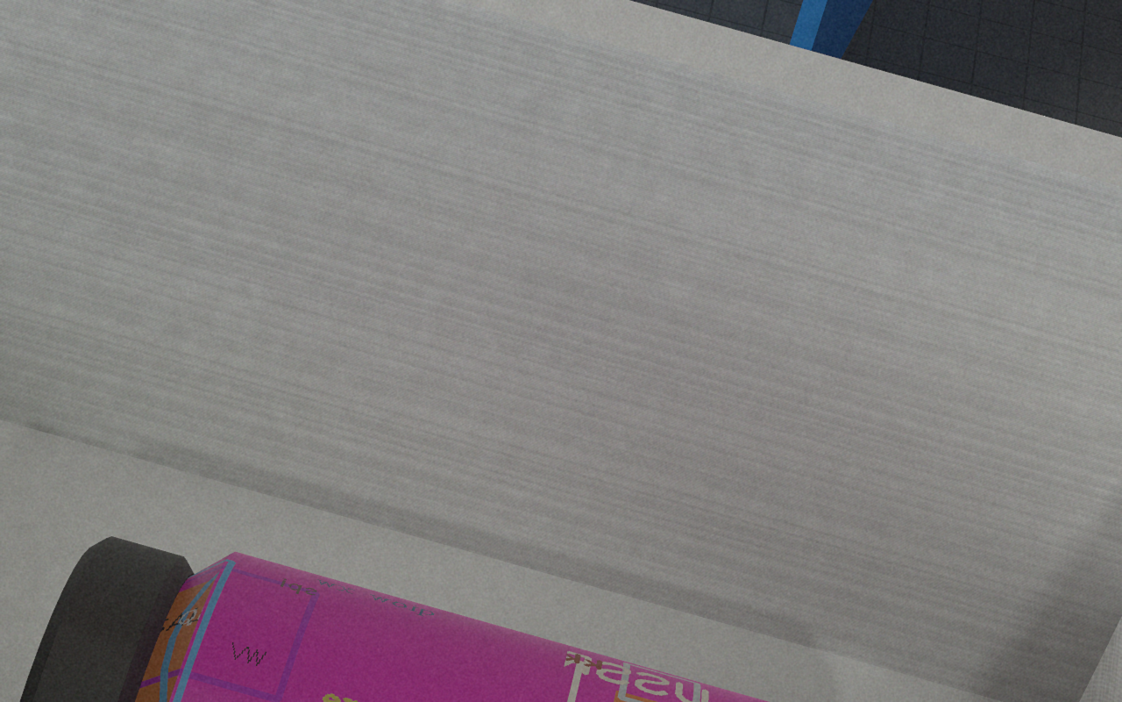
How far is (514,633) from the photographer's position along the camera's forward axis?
0.453m

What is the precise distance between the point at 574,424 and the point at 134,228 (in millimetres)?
78

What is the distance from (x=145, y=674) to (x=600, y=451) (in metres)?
0.110

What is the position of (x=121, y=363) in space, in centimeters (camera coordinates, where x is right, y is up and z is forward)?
(-7.4, -0.2, 52.6)

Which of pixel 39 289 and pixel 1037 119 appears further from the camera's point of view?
pixel 39 289

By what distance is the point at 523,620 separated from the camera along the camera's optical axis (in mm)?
532

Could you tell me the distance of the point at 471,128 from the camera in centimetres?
47.5

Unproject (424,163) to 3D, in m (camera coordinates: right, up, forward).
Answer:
(-0.021, 0.029, 0.481)

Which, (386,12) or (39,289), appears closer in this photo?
(386,12)

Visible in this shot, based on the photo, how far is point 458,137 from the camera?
18.75 inches

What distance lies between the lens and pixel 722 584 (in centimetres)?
53.4

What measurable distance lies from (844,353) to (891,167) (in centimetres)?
3.9

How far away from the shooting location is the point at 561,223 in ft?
1.589

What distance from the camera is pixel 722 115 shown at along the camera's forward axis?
1.519 feet

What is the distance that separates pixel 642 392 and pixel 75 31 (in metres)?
0.107

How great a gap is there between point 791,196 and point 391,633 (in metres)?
0.091

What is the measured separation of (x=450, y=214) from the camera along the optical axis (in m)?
0.488

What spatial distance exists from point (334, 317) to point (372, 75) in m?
0.052

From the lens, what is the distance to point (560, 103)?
1.535 ft

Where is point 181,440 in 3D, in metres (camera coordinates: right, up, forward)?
(-0.065, -0.015, 0.536)
